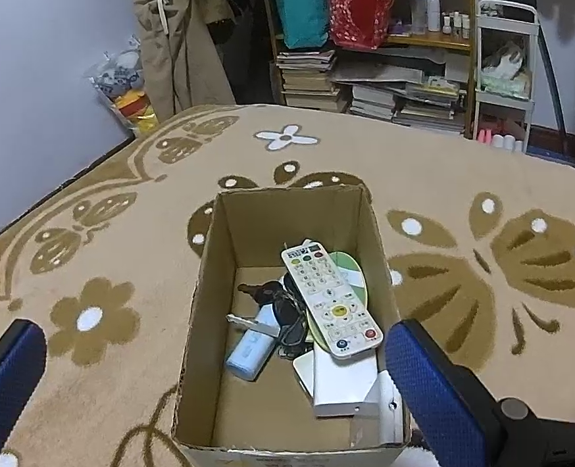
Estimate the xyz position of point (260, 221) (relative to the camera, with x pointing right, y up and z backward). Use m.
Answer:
(-0.027, 0.012, -0.409)

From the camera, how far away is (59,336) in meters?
0.385

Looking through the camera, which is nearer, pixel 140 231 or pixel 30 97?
pixel 140 231

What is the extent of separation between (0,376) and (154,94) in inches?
55.64

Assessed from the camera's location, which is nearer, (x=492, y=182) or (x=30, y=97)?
(x=492, y=182)

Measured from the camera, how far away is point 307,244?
1.333 ft

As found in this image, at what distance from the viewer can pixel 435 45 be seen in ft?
3.558

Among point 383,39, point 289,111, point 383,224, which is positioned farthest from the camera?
point 383,39

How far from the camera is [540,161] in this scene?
1.904ft

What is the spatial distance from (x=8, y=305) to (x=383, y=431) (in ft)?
1.501

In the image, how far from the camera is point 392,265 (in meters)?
0.444

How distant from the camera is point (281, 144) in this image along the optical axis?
652 mm

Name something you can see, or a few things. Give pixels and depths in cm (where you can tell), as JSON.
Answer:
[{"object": "white rectangular remote control", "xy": [330, 300], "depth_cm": 33.3}, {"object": "brown corrugated cardboard box", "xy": [215, 303]}, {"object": "tan plush carpet", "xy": [452, 172], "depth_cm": 56.1}]

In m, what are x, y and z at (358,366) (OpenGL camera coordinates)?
(0.058, -0.104, -0.304)

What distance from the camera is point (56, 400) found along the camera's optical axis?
1.069 ft

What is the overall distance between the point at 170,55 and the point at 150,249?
1008 millimetres

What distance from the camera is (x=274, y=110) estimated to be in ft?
2.516

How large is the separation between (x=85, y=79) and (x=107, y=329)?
1.229m
